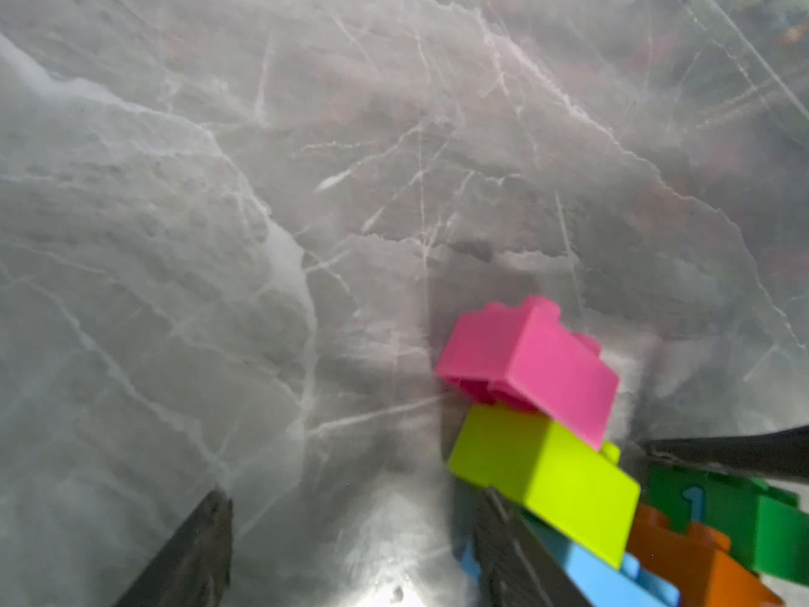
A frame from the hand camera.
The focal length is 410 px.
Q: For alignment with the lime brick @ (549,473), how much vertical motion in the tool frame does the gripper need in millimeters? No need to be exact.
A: up 11 millimetres
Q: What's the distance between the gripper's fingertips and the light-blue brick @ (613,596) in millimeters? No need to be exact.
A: 51 millimetres
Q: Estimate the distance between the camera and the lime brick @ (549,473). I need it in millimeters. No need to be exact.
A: 90 millimetres
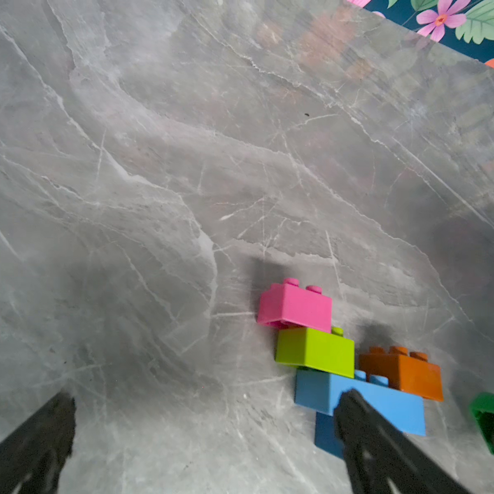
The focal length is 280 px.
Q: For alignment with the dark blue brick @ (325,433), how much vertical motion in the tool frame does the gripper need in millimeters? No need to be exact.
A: down 75 millimetres
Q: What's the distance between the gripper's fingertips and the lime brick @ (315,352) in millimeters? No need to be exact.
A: 79 millimetres
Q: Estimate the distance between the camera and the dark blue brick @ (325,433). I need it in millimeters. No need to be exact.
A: 161 millimetres
